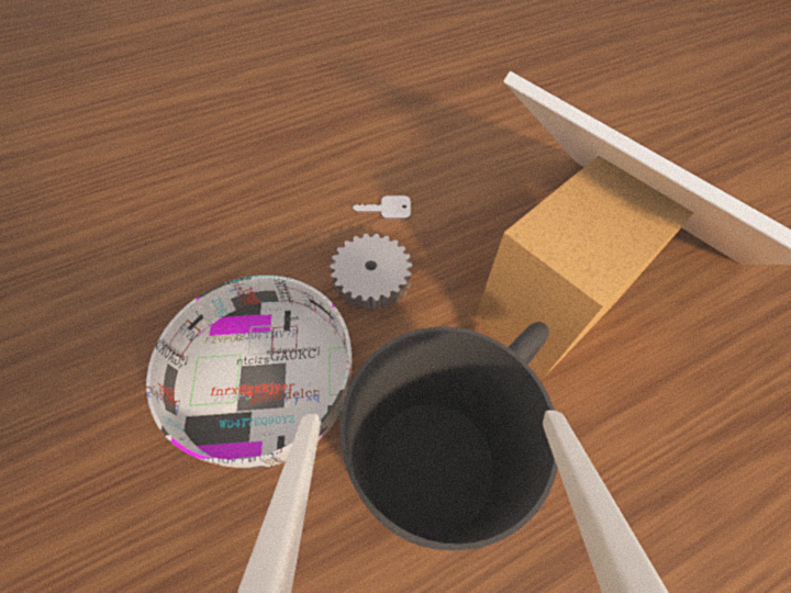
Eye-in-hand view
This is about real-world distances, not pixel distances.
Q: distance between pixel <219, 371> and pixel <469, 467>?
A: 0.160 m
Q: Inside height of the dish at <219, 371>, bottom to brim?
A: 0.026 m
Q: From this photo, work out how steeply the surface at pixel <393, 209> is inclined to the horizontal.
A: 0 degrees
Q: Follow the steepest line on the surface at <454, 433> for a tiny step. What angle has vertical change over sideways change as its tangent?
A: 0 degrees
